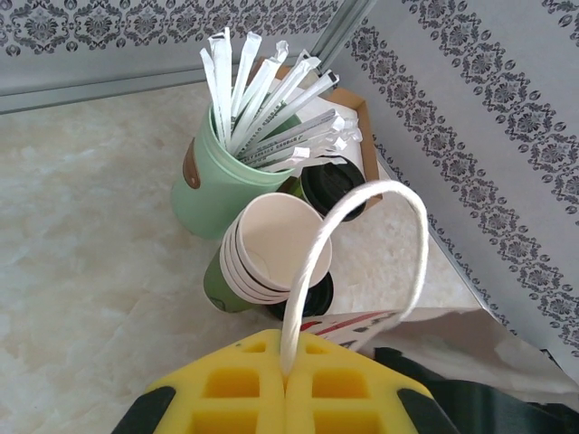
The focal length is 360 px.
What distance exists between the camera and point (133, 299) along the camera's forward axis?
37.1 cm

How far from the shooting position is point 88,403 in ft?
1.04

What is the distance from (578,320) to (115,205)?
74.5 cm

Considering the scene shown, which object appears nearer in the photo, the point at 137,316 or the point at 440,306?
the point at 137,316

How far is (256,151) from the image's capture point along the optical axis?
388 mm

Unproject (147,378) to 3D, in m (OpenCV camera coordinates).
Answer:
(-0.133, 0.155, 0.346)

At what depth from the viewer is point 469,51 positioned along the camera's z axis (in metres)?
0.57

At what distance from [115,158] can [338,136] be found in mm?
279

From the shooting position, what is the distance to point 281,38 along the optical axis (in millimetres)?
646

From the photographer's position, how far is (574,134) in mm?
513

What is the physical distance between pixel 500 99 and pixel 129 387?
64.6 cm

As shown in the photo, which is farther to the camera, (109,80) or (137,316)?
(109,80)

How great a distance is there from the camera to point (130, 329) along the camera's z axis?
357mm

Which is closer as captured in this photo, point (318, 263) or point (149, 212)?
point (318, 263)

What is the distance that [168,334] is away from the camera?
372 millimetres

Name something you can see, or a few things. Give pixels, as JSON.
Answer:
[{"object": "handle", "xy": [422, 237]}]

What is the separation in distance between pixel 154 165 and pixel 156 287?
0.518 ft

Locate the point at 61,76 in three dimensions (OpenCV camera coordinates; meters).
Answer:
(-0.278, -0.180, 0.440)
